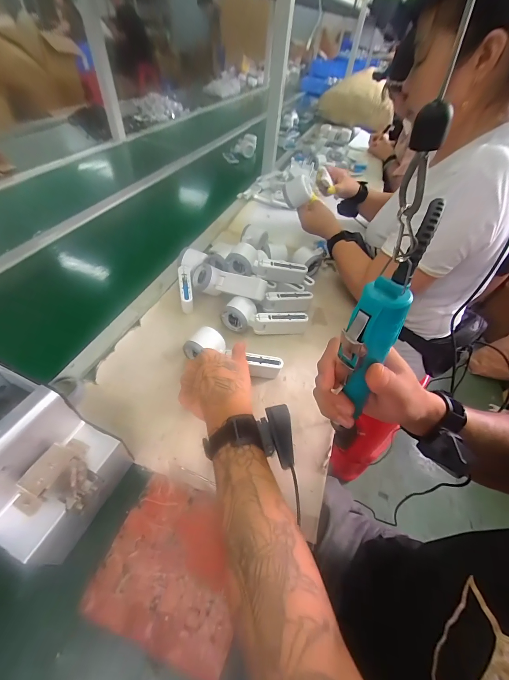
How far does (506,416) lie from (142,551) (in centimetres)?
46.2

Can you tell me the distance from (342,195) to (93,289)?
1.200 m

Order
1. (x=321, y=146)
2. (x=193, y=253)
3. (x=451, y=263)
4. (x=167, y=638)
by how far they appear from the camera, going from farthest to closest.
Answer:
(x=321, y=146), (x=193, y=253), (x=451, y=263), (x=167, y=638)

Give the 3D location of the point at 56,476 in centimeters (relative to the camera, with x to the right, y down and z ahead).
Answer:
(-19.5, 13.4, 27.2)

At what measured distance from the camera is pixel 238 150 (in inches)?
45.87

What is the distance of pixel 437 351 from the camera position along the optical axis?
0.639 metres

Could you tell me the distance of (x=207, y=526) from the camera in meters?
0.300

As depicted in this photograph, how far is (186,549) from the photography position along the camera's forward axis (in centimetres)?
29.0

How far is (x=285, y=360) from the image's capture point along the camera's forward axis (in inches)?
19.70

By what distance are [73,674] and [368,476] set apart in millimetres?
1020

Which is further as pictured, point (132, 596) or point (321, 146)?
point (321, 146)

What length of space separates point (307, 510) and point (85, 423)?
0.974ft

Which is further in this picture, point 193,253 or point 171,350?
point 193,253

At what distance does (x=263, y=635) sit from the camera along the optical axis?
18.7 cm

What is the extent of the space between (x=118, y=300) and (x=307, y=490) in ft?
4.494

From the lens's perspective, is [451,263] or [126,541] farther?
[451,263]

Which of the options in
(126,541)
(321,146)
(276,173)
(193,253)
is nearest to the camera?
(126,541)

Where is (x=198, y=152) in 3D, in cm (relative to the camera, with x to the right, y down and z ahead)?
(-24.6, -82.9, 122.3)

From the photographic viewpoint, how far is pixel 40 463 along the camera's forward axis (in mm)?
268

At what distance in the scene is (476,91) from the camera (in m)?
0.427

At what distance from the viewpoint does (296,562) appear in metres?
0.221

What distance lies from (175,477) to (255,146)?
1.329 meters

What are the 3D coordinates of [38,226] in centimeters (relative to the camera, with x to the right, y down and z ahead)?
(-135.5, -71.3, 173.9)
